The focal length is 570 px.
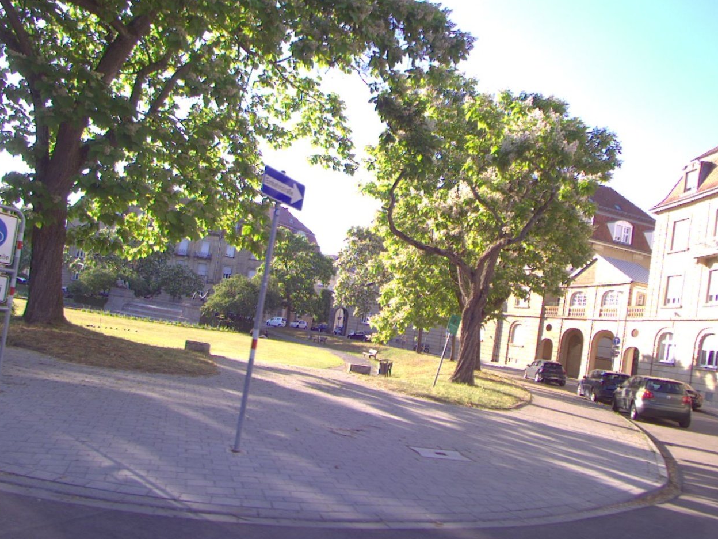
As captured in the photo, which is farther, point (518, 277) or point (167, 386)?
point (518, 277)

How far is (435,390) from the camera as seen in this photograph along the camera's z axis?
14.2m

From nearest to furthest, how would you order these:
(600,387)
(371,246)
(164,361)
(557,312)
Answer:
(164,361), (600,387), (371,246), (557,312)

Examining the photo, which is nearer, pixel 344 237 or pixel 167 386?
pixel 167 386

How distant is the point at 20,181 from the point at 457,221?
498 inches

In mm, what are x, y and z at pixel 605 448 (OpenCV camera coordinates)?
(4571, 3189, 10371)

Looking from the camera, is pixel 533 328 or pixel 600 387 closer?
pixel 600 387

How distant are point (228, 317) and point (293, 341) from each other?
1508 centimetres

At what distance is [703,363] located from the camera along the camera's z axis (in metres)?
38.3

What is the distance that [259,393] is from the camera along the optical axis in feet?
32.5

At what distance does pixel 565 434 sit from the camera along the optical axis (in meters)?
11.2

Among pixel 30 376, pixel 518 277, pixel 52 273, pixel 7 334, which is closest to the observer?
pixel 30 376

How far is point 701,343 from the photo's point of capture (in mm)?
38303

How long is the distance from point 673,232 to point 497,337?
25.1 meters

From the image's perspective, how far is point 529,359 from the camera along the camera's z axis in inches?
2354

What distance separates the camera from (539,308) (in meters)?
59.8

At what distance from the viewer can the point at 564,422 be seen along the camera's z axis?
43.6 feet

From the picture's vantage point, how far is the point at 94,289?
73.2 meters

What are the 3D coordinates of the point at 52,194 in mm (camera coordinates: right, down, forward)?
(-7450, -1739, 13855)

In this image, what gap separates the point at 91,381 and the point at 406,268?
1886 centimetres

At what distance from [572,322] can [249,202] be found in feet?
145

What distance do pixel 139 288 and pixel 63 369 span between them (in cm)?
7197

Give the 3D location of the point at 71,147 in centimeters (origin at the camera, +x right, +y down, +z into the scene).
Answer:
(-689, -278, 1373)
